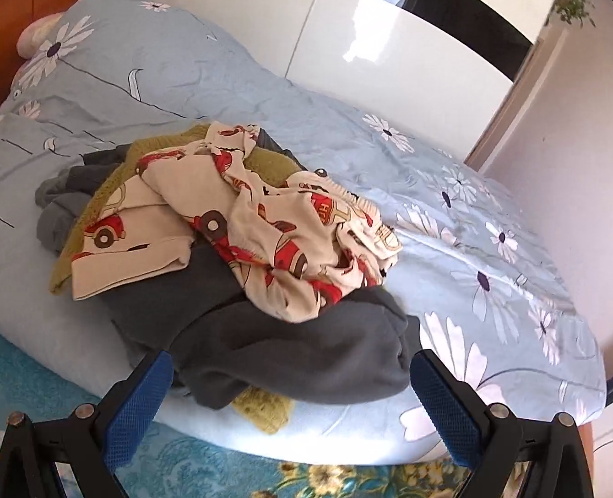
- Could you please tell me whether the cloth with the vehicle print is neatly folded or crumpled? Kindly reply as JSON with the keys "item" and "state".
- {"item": "cloth with vehicle print", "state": "crumpled"}
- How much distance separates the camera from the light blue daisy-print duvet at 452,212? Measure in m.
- 0.666 metres
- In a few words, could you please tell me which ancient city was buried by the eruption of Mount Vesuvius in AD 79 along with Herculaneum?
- Pompeii
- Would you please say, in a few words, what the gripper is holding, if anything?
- Nothing; it's empty
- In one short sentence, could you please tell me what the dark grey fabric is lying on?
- The dark grey fabric is lying on light blue bedding with a floral print.
